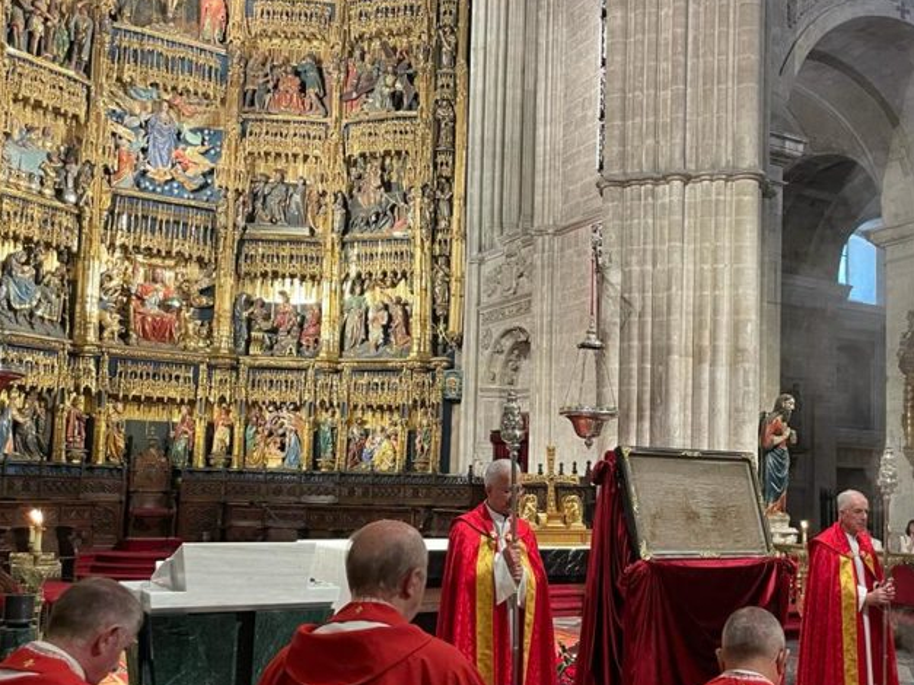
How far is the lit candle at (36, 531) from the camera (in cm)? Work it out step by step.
Endpoints: (36, 508), (36, 554)
Physical size ≈ 26.8 cm
Size in pixels = 554 − 508 = 46 px
Focal length ≈ 1050 px
Depth = focal length × physical size ÷ size in pixels = 1050 × 26.8 ÷ 46 = 611.7 cm
